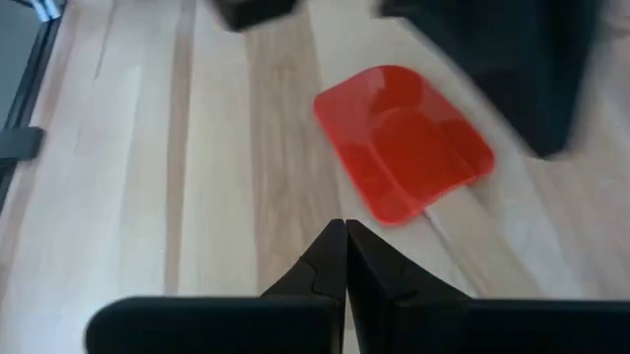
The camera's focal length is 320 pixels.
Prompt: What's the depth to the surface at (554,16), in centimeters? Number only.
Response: 8.1

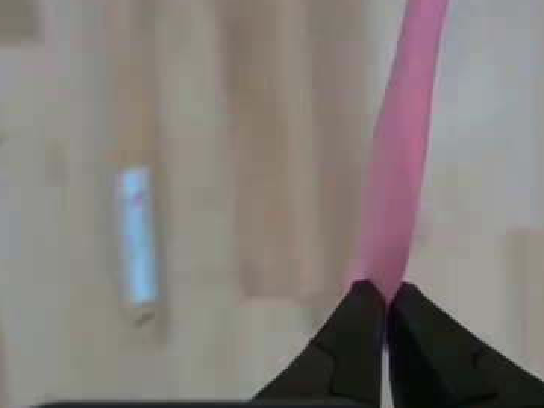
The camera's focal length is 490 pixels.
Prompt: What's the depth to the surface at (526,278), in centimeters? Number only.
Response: 26.7

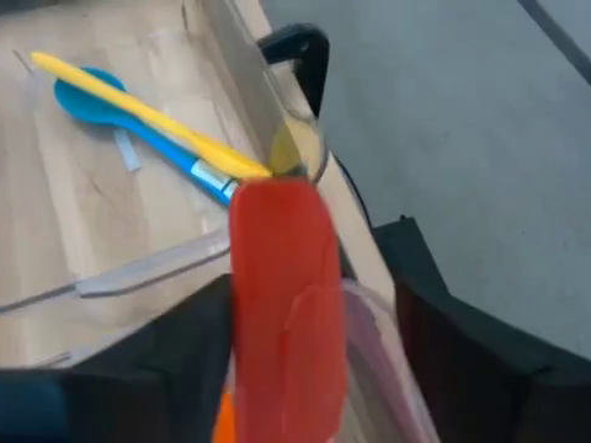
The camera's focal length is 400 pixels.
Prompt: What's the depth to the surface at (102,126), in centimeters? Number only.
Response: 29.8

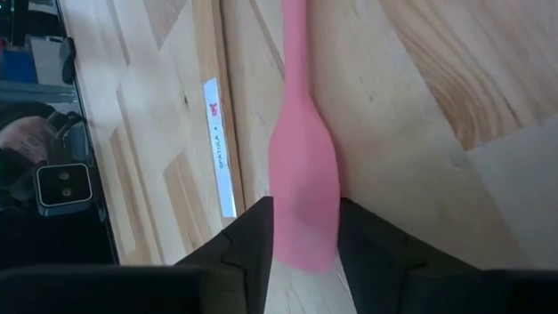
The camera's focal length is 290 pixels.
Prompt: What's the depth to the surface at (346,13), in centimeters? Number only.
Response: 10.1

